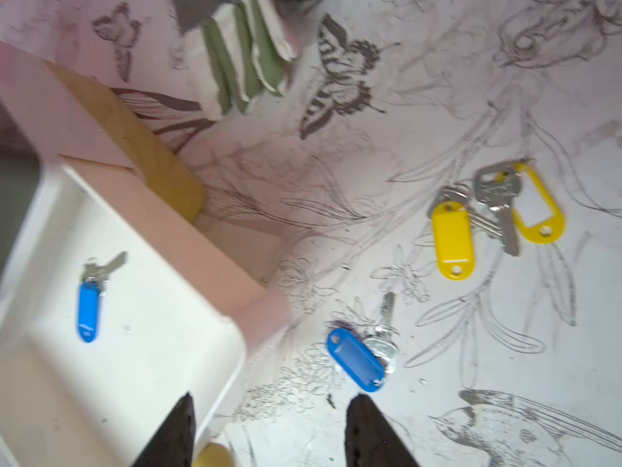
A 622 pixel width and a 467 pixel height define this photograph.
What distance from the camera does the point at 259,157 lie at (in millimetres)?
286

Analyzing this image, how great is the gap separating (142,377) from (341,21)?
296 millimetres

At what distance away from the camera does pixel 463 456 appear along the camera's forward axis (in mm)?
236

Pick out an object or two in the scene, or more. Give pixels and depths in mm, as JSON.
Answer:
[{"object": "table", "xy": [575, 371], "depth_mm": 215}]

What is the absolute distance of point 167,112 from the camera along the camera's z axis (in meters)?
0.322

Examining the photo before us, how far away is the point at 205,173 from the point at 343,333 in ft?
0.598

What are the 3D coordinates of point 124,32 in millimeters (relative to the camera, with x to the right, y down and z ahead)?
(-208, -208, 343)

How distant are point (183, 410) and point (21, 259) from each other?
0.594 ft

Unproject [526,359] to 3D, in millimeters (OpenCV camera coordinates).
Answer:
(131, 72, 223)

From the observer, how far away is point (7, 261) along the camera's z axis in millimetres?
180

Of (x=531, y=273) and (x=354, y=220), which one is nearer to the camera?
(x=531, y=273)

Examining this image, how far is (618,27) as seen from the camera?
206mm

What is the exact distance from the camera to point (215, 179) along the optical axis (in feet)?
0.993

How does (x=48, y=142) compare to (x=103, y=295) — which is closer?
(x=48, y=142)

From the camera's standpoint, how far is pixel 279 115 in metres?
0.279

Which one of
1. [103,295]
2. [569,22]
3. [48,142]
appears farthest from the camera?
[103,295]

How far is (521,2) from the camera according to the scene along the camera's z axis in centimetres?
22.1

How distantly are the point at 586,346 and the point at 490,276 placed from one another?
58mm
